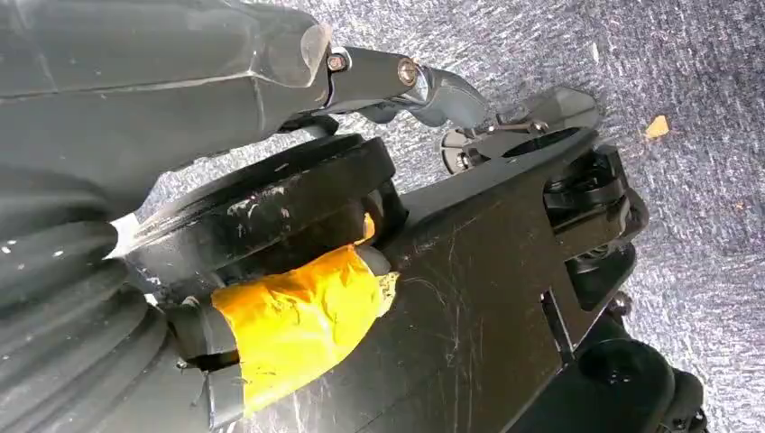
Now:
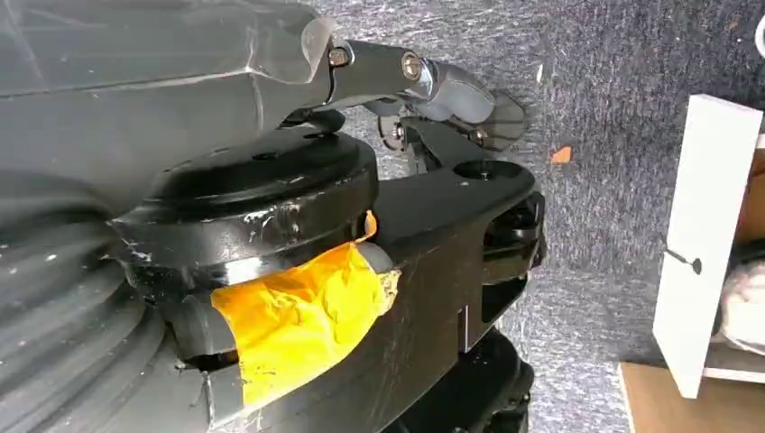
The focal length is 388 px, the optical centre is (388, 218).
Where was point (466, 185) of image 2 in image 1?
[514, 161]
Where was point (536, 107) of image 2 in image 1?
[605, 88]
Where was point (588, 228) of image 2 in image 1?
[728, 200]
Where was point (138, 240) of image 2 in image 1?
[146, 264]
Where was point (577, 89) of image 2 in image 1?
[647, 52]
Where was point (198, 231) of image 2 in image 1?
[189, 234]
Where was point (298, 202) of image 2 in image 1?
[280, 184]
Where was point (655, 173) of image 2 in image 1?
out of view
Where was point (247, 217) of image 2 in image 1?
[230, 210]
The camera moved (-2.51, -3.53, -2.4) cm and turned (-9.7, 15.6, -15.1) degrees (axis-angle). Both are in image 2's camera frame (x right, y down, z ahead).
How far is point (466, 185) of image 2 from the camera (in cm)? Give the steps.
Same point in image 1: (514, 161)
Lens distortion: small
Without the rotation = (514, 161) rotated by (9.7, -15.6, 15.1) degrees = (426, 118)
Shift in y = 118 - 185 = -67 px
Pixels from centre = 118 - 218 = -100 px
Depth = (focal length * move down - pixels from centre * move ahead) / shift = (388 * (-3.53) - (-100) * (-2.4)) / (-67) = (-1369.64 - 240) / (-67) = -1609.64 / (-67) = 24.0 cm
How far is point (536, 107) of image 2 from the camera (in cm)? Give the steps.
Same point in image 1: (605, 88)
Lens distortion: small
Without the rotation = (605, 88) rotated by (9.7, -15.6, 15.1) degrees = (523, 77)
Shift in y = 77 - 107 = -30 px
Pixels from centre = 77 - 218 = -141 px
Depth = (focal length * move down - pixels from centre * move ahead) / shift = (388 * (-3.53) - (-141) * (-2.4)) / (-30) = (-1369.64 - 338.4) / (-30) = -1708.04 / (-30) = 56.9 cm
